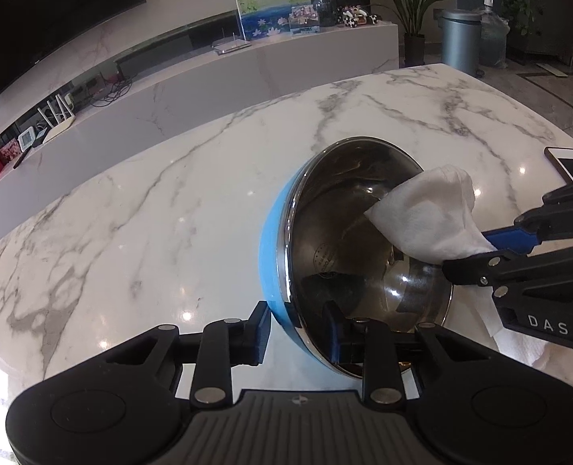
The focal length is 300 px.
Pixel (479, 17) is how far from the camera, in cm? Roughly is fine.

around 109 cm

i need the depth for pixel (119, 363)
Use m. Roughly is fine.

around 0.07 m

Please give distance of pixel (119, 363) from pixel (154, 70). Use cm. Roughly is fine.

around 164 cm

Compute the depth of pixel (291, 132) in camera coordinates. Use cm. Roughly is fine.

around 39 cm

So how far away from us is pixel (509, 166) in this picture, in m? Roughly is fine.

around 0.28 m

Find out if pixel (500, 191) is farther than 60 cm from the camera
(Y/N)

N

